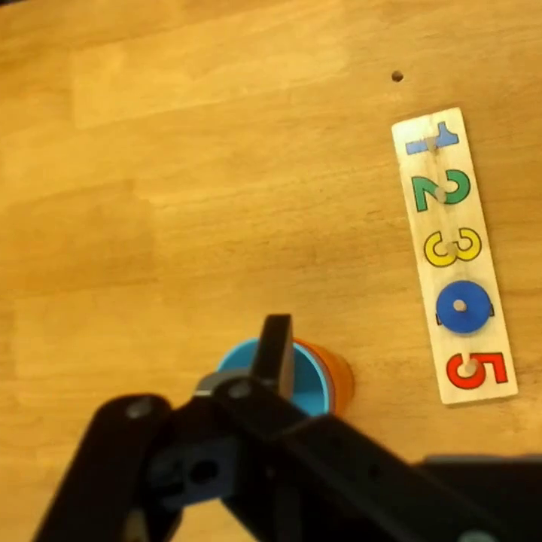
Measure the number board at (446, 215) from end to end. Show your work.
True size ≈ 21.6 cm
Edges: (428, 115), (480, 399)
Size in pixels = √((480 - 428)² + (399 - 115)²) = 289 px
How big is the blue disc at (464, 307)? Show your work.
True size ≈ 3.8 cm
Edges: (441, 290), (484, 323)
Size in pixels = √((484 - 441)² + (323 - 290)²) = 54 px
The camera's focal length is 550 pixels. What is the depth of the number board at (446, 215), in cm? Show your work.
Distance = focal length · true size / size in pixels = 550 · 21.6 / 289 = 41.1 cm
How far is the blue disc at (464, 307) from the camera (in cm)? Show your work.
Distance = focal length · true size / size in pixels = 550 · 3.8 / 54 = 38.7 cm
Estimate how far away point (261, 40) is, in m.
0.479
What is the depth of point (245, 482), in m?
0.115
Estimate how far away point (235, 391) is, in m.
0.111
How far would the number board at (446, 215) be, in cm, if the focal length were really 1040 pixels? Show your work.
Distance = focal length · true size / size in pixels = 1040 · 21.6 / 289 = 77.7 cm
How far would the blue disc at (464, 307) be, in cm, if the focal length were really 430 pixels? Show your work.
Distance = focal length · true size / size in pixels = 430 · 3.8 / 54 = 30.3 cm
